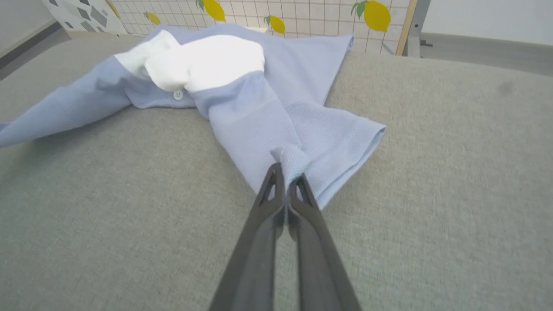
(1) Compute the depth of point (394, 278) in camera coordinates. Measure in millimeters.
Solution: 152
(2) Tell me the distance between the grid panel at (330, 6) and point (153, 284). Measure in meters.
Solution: 0.806
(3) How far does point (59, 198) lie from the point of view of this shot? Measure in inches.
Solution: 8.9
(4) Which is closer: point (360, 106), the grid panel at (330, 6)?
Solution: point (360, 106)
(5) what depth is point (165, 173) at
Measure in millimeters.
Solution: 222
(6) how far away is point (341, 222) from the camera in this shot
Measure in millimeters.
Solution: 176
